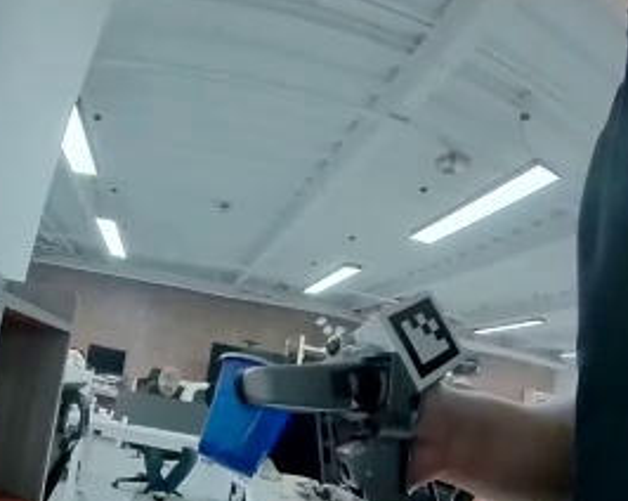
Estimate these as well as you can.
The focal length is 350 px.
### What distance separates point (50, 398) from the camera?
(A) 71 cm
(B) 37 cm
(B)

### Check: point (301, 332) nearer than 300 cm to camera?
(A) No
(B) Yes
(A)

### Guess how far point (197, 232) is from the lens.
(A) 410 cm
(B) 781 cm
(A)

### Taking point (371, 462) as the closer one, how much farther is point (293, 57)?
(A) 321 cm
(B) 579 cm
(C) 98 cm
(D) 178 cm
(D)

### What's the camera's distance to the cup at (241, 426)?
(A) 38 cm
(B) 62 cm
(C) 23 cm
(C)

